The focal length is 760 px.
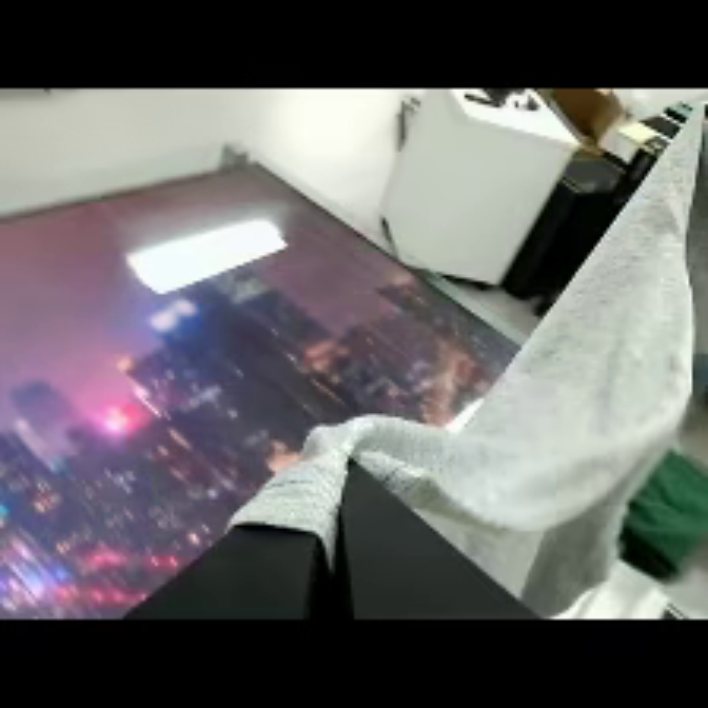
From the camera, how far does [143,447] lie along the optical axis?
823 mm

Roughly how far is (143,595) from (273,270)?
588mm

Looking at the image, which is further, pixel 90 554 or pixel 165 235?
pixel 165 235

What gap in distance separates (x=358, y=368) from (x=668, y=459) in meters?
0.458

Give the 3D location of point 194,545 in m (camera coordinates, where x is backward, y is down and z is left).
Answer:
(-0.755, 0.178, 0.135)

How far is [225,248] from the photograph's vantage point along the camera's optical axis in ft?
3.797

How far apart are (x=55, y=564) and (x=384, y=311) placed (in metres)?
0.645

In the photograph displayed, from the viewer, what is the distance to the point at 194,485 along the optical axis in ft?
2.653

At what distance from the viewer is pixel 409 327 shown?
45.94 inches

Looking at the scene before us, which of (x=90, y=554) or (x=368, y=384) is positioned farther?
(x=368, y=384)

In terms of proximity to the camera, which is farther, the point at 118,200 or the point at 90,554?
the point at 118,200

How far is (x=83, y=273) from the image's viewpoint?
1006mm

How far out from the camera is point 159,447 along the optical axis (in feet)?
2.717

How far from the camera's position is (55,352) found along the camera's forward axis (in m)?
0.885

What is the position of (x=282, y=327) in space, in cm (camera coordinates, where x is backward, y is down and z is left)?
(-106.2, -5.5, 6.6)

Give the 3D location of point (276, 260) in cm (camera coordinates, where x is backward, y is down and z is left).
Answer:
(-117.9, -16.4, 8.3)

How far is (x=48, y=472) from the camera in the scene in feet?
2.491

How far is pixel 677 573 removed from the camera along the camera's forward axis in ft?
3.234

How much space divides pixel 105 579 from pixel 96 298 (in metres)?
0.411

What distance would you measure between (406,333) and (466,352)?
0.328 feet

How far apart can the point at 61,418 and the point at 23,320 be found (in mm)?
162
